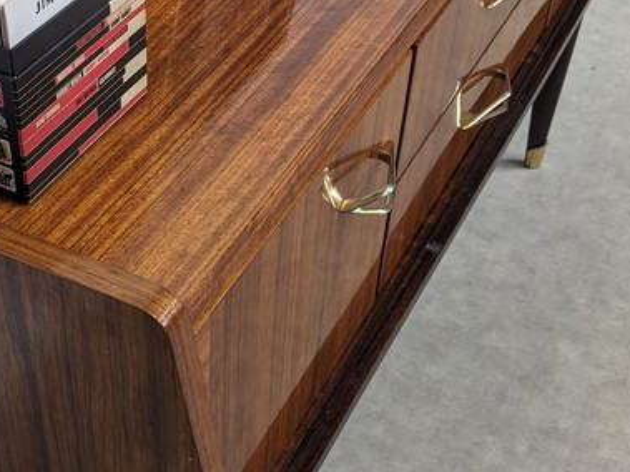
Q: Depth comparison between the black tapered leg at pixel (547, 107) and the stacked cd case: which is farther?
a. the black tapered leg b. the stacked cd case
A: a
